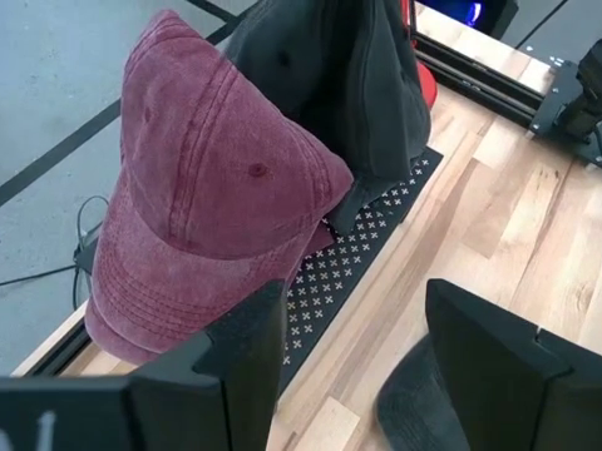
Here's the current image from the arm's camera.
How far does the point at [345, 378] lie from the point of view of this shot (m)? It's 0.460 m away.
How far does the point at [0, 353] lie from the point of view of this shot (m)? It's 1.240 m away.
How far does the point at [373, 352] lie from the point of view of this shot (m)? It's 0.476 m away.
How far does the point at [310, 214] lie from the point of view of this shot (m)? It's 0.244 m away.
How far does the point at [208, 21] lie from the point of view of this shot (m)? It's 2.073 m away.
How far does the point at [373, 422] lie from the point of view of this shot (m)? It's 0.439 m away.
